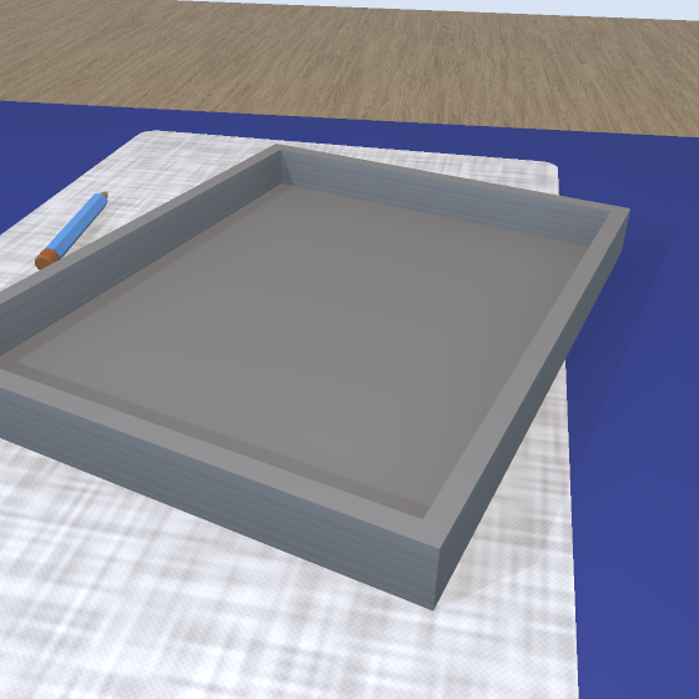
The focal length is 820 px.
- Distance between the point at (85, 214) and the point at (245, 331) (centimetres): 13.9
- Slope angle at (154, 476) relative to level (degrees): 90
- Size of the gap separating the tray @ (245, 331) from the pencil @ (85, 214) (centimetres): 2.9
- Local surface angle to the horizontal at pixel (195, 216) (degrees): 90
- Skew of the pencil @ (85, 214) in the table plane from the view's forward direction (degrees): 4
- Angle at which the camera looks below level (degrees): 32
